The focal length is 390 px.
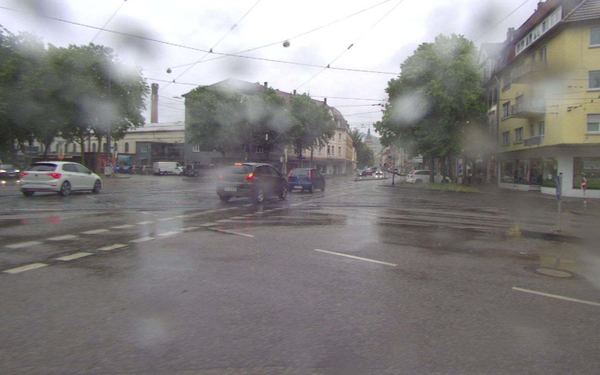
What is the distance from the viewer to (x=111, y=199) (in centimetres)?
4472

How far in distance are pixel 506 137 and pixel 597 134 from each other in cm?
1152

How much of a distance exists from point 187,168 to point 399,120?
34.4 meters

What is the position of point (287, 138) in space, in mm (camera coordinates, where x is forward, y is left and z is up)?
(65132, 2159, 7961)

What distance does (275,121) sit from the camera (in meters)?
62.8

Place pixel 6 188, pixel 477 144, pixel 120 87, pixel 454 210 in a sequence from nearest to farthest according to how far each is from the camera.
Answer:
pixel 454 210 < pixel 6 188 < pixel 477 144 < pixel 120 87

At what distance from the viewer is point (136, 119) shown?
59050mm

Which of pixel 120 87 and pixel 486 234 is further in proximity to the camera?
pixel 120 87

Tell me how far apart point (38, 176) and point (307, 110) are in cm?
5666

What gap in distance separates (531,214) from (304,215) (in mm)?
12090

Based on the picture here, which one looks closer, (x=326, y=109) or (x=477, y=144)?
(x=477, y=144)

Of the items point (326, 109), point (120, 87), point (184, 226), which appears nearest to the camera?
point (184, 226)

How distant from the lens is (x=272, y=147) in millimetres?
65996

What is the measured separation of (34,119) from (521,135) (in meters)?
64.4

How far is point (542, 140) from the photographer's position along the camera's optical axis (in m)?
27.1

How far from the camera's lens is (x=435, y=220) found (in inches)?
438

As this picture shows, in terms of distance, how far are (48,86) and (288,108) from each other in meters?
35.0

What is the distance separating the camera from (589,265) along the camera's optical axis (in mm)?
6356

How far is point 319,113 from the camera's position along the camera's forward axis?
68.6 meters

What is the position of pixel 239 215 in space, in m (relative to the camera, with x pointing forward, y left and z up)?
(14.53, 2.24, -1.00)

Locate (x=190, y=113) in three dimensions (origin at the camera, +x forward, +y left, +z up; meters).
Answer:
(55.72, 15.78, 10.31)

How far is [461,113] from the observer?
34782 millimetres

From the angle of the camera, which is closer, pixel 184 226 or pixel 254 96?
pixel 184 226
